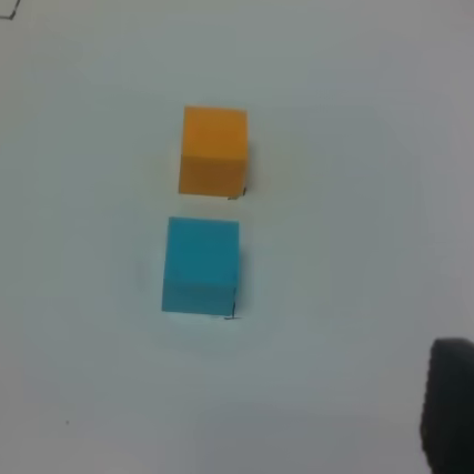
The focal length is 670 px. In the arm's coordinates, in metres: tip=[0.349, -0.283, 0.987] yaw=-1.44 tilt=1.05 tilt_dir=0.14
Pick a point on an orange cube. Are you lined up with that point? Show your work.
Orange cube: pixel (212, 148)
Going straight down, the gripper lands: below the image
Gap right in the image ≈ 0.031 m
Gap up in the image ≈ 0.230 m
Image right, in the arm's axes = (cos(yaw), sin(yaw)) = (cos(-1.44), sin(-1.44)) = (0.130, -0.991)
Image up, in the arm's axes = (-sin(yaw), cos(yaw)) = (0.991, 0.130)
Move = gap right * image right + gap up * image up = 0.031 * (0.130, -0.991) + 0.230 * (0.991, 0.130) = (0.232, -0.001) m
Target = tip + move = (0.349, -0.283) + (0.232, -0.001) = (0.581, -0.284) m
Distance to move = sqrt(0.232^2 + (-0.001)^2) = 0.232 m
Lined up (within 0.02 m)? 0.232 >= 0.02, so no
